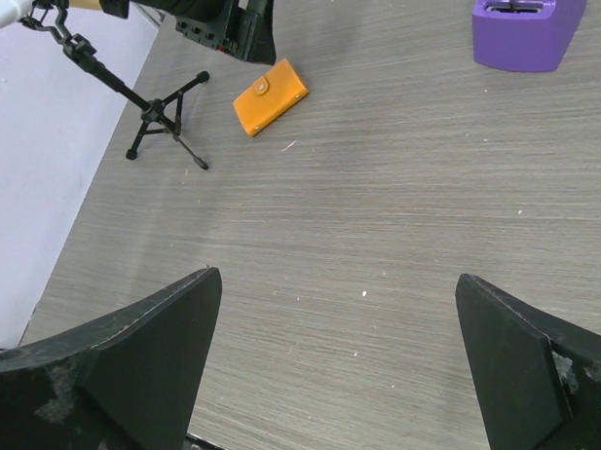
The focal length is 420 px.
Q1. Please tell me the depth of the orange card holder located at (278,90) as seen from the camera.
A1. I'd say 59.3 centimeters.

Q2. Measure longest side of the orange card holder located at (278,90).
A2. Roughly 10.3 centimeters.

